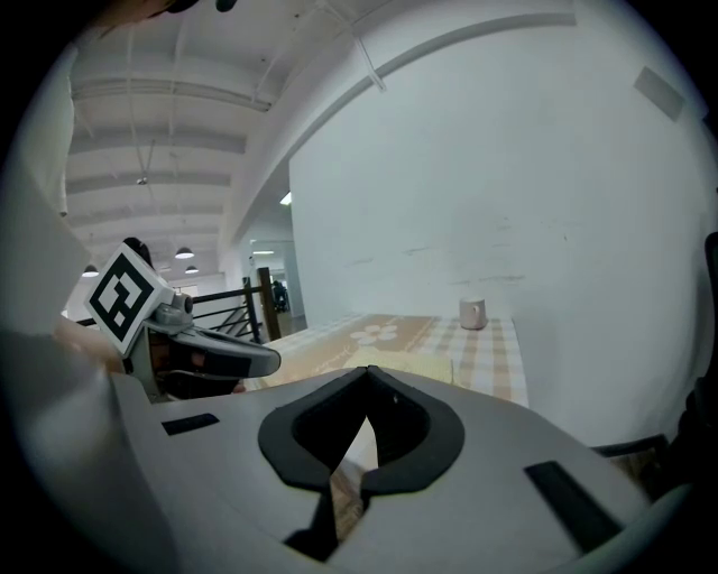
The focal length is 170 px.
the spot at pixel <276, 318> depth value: 2182 millimeters
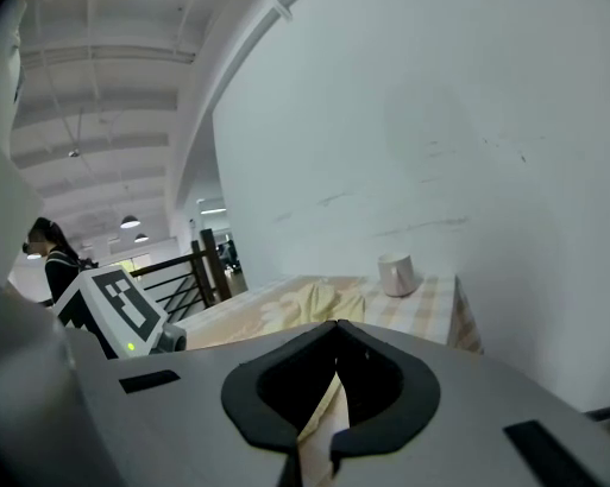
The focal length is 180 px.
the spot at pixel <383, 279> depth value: 396 millimeters
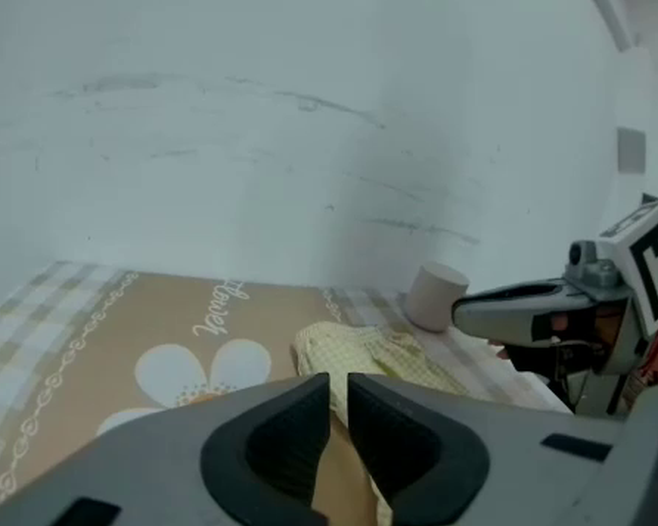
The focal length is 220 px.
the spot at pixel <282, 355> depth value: 223 millimeters
